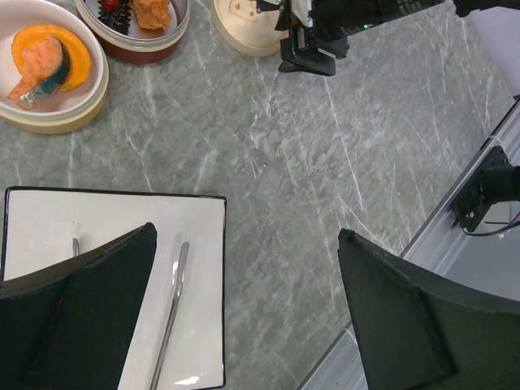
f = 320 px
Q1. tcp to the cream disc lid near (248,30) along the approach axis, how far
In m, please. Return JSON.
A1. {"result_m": 0.362}

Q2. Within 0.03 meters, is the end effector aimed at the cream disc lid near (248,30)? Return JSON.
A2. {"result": false}

